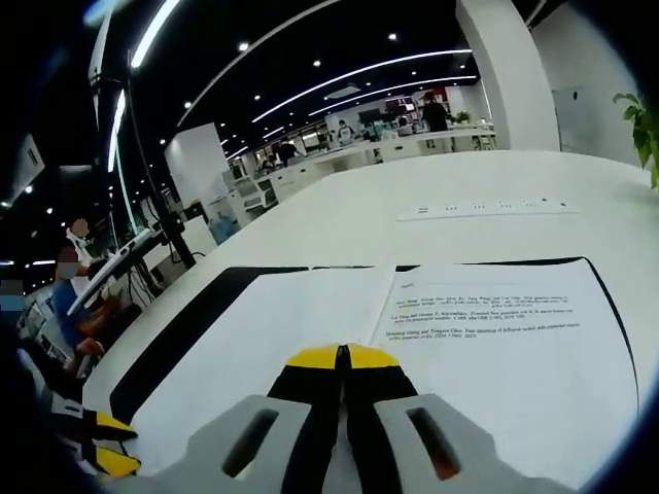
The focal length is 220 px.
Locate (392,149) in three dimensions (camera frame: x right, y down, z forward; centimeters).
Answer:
(53.3, -101.2, 192.8)

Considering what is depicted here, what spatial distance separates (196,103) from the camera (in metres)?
2.522

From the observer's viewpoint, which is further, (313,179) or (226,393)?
(313,179)

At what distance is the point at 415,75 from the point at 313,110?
304.7 cm

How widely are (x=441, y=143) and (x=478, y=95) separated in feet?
9.462

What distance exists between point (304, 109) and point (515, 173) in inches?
232.20

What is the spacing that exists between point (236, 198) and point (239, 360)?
11.151 feet

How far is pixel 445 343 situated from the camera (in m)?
0.105

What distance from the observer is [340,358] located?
94 millimetres

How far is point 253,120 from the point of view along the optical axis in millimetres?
4666

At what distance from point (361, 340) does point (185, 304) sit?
11.78 inches

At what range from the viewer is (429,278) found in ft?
0.518

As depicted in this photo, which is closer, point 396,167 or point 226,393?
point 226,393

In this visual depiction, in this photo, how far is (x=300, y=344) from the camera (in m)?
0.147

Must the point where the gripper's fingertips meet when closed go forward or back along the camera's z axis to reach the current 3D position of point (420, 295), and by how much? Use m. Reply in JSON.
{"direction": "forward", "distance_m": 0.020}

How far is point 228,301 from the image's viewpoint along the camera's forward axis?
0.811 feet

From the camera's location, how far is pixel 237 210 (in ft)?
10.273

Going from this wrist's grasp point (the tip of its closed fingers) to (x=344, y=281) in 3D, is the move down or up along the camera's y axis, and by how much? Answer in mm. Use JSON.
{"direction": "up", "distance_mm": 35}

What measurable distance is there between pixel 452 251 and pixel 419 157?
672mm

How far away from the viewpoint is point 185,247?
48.6 centimetres

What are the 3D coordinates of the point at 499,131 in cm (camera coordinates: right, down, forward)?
(187.5, -141.3, 170.9)

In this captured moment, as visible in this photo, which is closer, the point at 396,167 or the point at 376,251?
the point at 376,251

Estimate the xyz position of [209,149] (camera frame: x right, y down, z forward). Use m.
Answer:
(-2.810, -2.241, 3.748)

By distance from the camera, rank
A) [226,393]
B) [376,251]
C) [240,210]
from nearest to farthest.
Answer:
[226,393]
[376,251]
[240,210]

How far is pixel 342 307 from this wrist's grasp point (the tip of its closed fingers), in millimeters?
45

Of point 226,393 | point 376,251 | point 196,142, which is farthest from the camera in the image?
point 196,142

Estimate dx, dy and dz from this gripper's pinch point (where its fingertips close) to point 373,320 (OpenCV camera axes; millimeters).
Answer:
(20, -15, 17)
